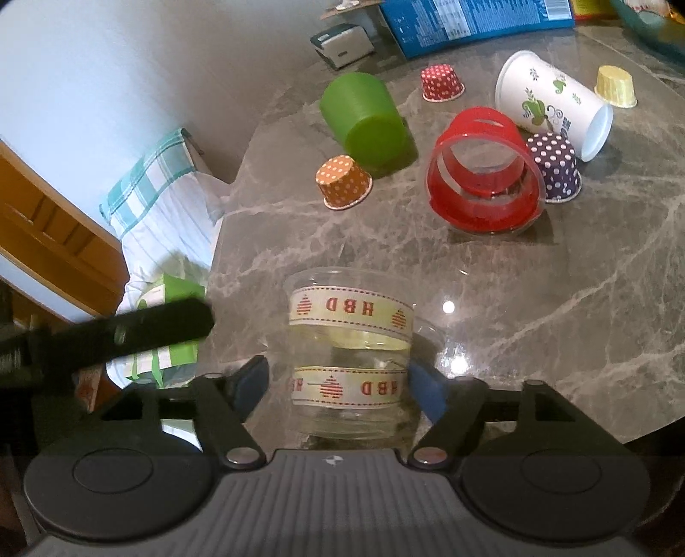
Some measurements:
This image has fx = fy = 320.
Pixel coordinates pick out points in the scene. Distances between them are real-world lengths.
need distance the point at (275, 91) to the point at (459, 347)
That's roughly 71.2 cm.
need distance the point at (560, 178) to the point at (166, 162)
That's roughly 82.4 cm.
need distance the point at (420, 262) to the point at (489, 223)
That's roughly 5.4 cm.
